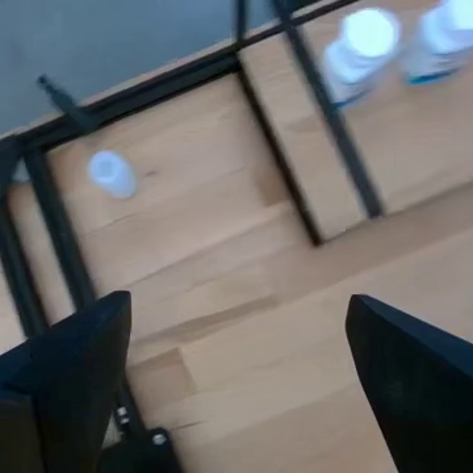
**If the gripper swept sideways toward the small whitish medicine bottle at pixel <358, 54>, which of its sides, left or right, would the gripper reach first, as seen from the camera? Format: JSON**
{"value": "left"}

**Rejecting the object shown lower in the frame, which of the white bottle at pixel <109, 170> or the small whitish medicine bottle at pixel <358, 54> would be chosen? Format: JSON**
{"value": "the small whitish medicine bottle"}

**If the image were wrongly displayed as its mirror image, which way would one look from the small whitish medicine bottle at pixel <358, 54> to find the white bottle at pixel <109, 170>, left or right? Format: JSON**
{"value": "right"}

**Is the gripper's right side, from the camera's view, the side facing the white bottle at pixel <109, 170>? Format: JSON**
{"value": "no"}

